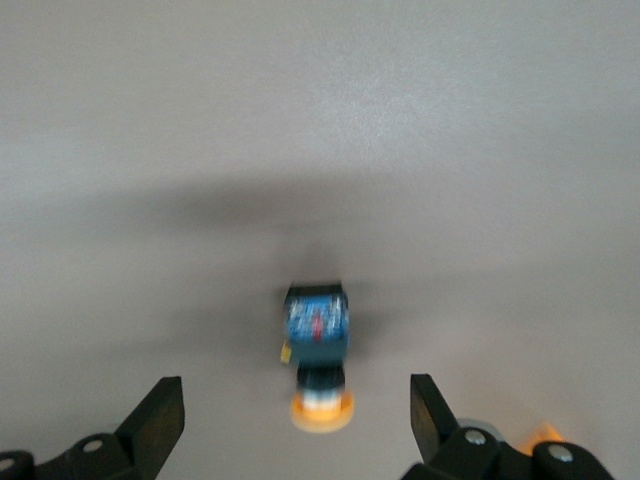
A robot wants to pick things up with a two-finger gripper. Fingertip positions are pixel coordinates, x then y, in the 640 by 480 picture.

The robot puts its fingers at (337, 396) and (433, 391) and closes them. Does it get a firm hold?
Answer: No

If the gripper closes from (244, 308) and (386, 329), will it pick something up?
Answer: Yes

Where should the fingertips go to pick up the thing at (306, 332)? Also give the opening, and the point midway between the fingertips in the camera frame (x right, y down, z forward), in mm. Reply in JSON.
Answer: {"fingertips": [[266, 350], [365, 346]], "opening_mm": 59, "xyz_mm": [-4, 64, 232]}

